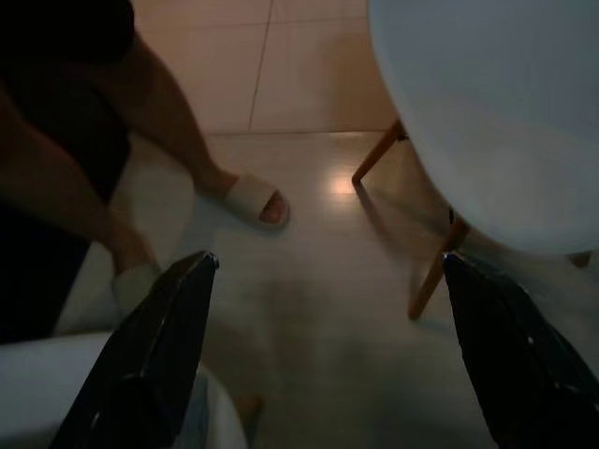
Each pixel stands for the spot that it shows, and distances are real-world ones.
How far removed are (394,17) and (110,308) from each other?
2.516 feet

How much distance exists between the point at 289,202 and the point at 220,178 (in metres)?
0.17

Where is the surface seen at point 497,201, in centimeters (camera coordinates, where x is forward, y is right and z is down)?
(41.9, 21.5, -2.5)

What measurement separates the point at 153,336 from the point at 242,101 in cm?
104.7

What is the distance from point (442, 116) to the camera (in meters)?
0.45

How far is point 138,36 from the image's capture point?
55.3cm

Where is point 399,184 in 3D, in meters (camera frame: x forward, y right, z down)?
(0.875, 0.222, -0.090)

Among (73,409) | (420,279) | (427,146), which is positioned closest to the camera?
(73,409)

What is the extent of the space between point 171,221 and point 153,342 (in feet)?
2.85

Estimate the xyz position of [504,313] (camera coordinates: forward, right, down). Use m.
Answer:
(0.078, 0.042, 0.019)

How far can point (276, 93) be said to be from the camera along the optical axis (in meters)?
1.05

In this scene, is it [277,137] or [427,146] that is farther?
[277,137]

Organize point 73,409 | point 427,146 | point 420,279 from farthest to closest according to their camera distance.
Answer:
point 420,279 > point 427,146 > point 73,409

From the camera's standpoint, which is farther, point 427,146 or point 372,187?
point 372,187

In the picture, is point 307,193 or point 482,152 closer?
point 482,152

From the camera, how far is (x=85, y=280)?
2.814 feet

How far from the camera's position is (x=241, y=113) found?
102.1cm

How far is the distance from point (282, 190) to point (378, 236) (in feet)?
0.81

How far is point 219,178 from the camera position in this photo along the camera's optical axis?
81.7 centimetres

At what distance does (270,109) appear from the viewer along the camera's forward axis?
3.329ft

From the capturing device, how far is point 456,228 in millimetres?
530

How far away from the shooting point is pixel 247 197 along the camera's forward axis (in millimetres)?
821

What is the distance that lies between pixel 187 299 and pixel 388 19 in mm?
489
